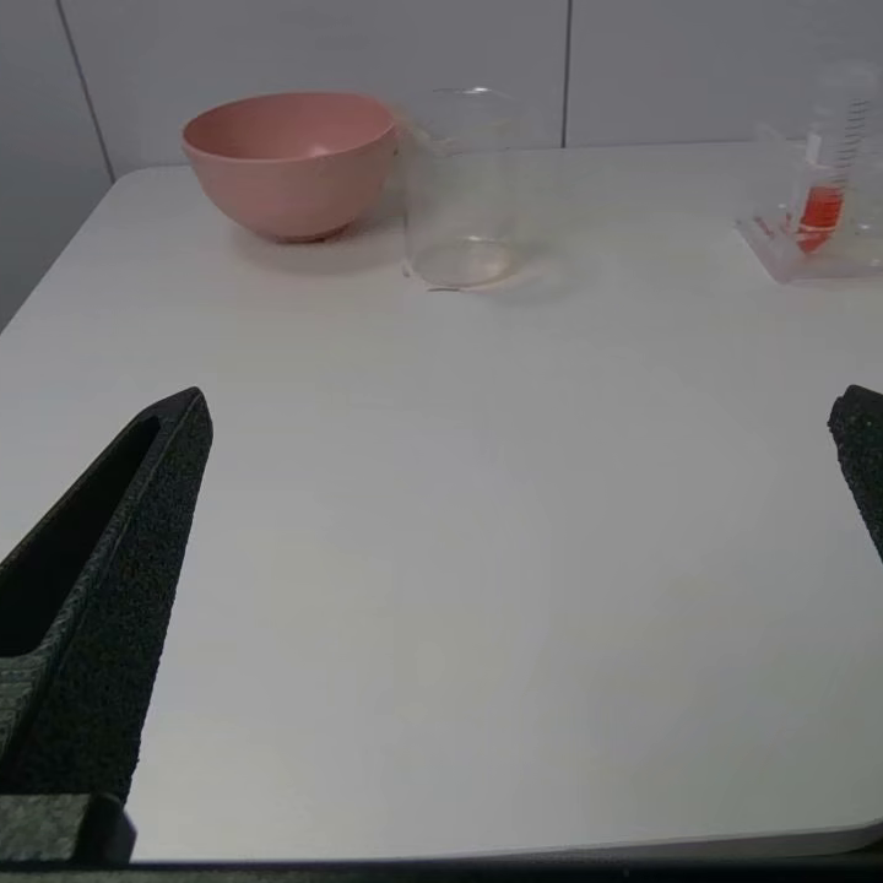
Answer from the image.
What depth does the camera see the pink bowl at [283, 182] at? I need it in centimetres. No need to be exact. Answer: Estimated at 50 centimetres.
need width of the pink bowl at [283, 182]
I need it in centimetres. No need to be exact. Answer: That'd be about 13 centimetres.
